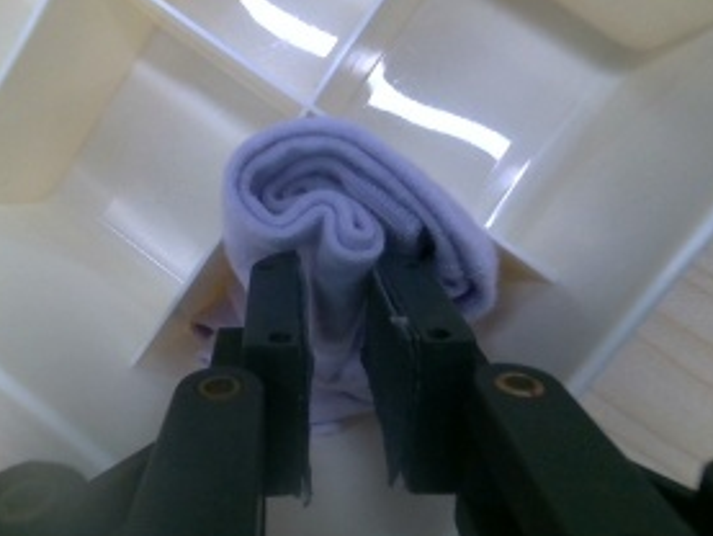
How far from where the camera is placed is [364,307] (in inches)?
3.89

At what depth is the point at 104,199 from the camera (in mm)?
155

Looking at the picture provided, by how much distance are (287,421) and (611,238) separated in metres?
0.06

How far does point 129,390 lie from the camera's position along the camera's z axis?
103 mm

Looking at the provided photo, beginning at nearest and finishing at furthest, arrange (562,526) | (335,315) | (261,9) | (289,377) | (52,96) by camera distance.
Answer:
1. (562,526)
2. (289,377)
3. (335,315)
4. (52,96)
5. (261,9)

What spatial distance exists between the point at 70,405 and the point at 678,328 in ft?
0.49

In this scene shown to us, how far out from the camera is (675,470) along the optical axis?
6.45 inches

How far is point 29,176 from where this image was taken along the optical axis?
0.447 feet

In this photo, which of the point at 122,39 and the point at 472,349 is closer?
the point at 472,349

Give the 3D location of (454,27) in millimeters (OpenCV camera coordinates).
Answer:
(25, -63, 150)

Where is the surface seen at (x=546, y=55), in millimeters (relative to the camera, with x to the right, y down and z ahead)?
(48, -55, 151)

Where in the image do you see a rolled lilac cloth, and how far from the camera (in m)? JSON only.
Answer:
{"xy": [359, 233], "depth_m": 0.093}

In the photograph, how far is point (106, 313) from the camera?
123 millimetres

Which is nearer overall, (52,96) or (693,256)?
(693,256)

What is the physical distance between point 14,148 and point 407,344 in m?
0.11

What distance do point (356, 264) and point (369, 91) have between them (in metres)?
0.07

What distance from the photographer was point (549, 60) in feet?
0.49

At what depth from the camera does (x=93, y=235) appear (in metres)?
0.15
